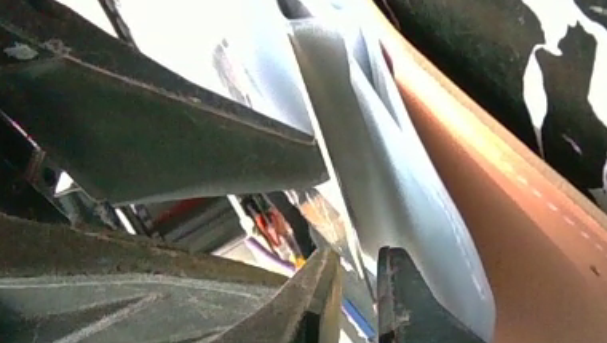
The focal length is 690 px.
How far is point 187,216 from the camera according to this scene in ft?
1.406

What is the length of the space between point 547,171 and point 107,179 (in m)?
0.135

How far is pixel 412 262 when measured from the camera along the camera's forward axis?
0.129 metres

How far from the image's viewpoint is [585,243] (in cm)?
9.1

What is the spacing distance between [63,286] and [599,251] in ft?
0.341

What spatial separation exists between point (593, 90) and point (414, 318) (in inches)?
1.58

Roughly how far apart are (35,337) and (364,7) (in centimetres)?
10.4

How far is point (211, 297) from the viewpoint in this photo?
0.510 feet

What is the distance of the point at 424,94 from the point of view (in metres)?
0.113

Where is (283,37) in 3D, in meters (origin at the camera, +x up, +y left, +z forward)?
(0.030, 0.004, 0.158)

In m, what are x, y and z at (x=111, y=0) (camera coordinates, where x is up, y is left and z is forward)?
(0.159, 0.176, 0.674)

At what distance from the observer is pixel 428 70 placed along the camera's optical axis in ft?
0.361

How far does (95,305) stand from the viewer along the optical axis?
0.519 feet

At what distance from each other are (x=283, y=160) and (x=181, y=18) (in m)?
0.177

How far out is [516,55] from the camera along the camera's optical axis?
3.67 inches

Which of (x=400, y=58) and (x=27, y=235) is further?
(x=27, y=235)

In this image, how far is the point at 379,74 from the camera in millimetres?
121

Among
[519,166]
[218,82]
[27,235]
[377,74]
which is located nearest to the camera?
[519,166]

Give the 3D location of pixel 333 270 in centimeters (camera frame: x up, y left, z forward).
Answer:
(-2.0, -0.6, 13.8)

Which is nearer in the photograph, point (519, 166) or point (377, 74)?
point (519, 166)

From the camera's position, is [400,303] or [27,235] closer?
[400,303]

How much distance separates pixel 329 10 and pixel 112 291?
0.074 meters

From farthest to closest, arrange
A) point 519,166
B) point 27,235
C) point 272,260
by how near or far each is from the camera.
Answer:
point 272,260 > point 27,235 > point 519,166
